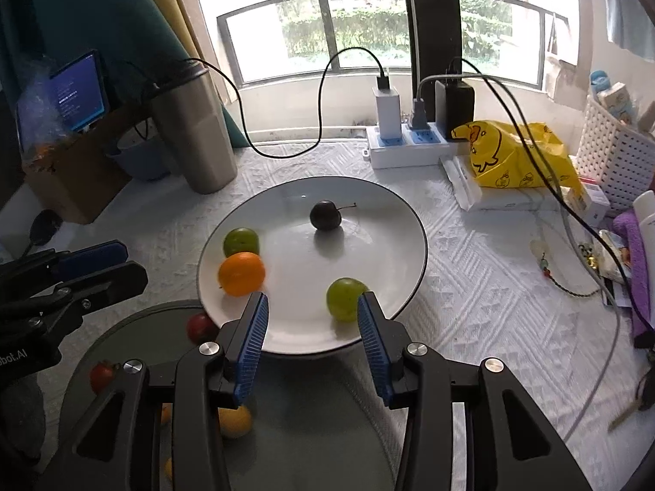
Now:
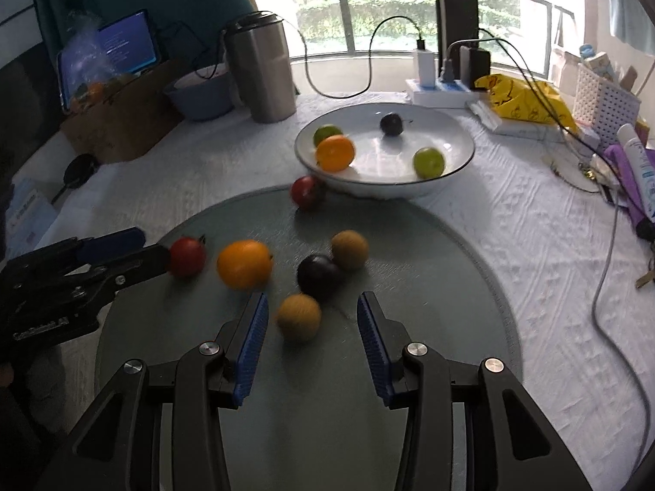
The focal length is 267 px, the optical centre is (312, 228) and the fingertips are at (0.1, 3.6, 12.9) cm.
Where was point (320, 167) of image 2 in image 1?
[224, 291]
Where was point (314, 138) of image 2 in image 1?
[224, 245]
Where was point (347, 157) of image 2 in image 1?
[255, 280]
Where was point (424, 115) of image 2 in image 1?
[374, 192]
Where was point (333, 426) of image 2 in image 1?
out of view
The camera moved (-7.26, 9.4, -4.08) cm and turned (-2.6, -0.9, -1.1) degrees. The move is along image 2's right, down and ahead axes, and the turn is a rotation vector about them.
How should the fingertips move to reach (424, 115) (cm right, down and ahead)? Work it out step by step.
Same point in image 1: (374, 192)
Lens distortion: too large to triangulate
Estimated depth ≈ 27.1 cm
Right of the camera ≈ 13.2 cm
Down from the camera ≈ -13.3 cm
Offset = (right, down, depth) - fingertips = (13.2, -13.3, 27.1) - (0.1, 3.6, 12.9) = (13.1, -16.9, 14.2) cm
Between the fingers? no
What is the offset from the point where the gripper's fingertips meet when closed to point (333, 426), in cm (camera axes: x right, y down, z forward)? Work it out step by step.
Same point in image 1: out of view, so can't triangulate
Estimated depth ≈ 11.0 cm
Right of the camera ≈ 1.1 cm
Down from the camera ≈ 10.2 cm
Offset = (right, down, depth) - fingertips = (1.1, 10.2, 11.0) - (0.1, 3.6, 12.9) = (1.0, 6.6, -1.9) cm
Between the fingers? no
